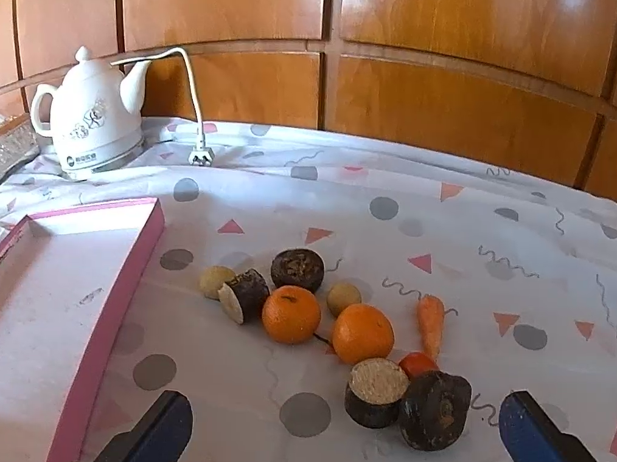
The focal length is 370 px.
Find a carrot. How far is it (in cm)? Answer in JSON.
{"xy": [429, 309], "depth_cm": 26.8}
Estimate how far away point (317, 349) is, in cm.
24.8
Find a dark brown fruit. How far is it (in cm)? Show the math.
Position in the image: (300, 267)
Edge pixels: (271, 265), (323, 272)
Span in the image = sqrt((323 - 271)**2 + (272 - 265)**2) = 52 px
Actual span ~ 4.0 cm
Depth = focal length * actual span / span in the image = 370 * 4.0 / 52 = 28.5 cm
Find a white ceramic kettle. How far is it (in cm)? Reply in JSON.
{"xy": [94, 117], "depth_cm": 39.7}
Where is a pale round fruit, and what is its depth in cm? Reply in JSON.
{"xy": [344, 295], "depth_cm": 26.8}
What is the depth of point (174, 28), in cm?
43.6
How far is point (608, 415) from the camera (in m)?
0.21
